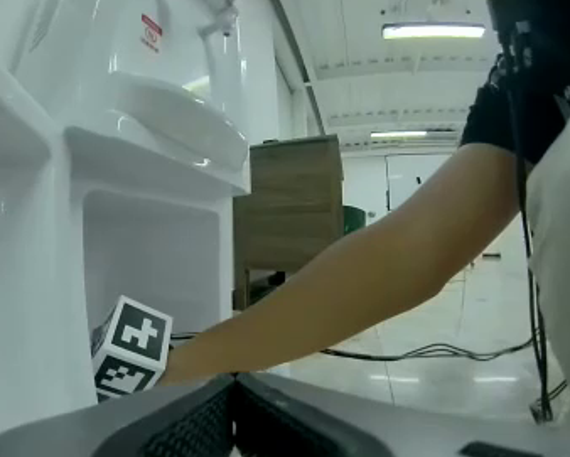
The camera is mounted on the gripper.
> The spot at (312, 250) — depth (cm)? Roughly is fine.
106cm.
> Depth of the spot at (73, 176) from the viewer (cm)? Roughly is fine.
15cm.
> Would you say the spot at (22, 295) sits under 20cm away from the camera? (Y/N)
Y.
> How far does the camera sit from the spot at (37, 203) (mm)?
109mm.
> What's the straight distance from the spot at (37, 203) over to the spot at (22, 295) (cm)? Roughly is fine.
6cm.
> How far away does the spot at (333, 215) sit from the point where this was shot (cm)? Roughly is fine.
105cm.
